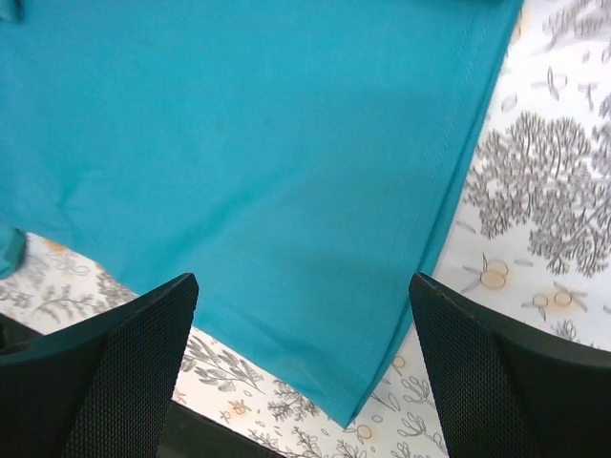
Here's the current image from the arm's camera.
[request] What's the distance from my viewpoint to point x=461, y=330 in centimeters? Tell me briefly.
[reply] 10.0 cm, roughly.
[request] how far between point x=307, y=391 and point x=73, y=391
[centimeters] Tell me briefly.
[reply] About 19.0 cm, straight-line.
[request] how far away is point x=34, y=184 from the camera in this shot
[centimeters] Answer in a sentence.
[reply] Its depth is about 34.1 cm.
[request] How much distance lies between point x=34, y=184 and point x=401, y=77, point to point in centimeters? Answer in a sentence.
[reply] It's about 33.7 cm.
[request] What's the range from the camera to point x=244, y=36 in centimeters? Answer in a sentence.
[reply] Point x=244, y=36 sits about 22.4 cm away.
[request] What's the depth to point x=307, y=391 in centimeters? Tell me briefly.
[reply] 24.1 cm or so.
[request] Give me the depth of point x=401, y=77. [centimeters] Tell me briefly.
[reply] About 18.8 cm.
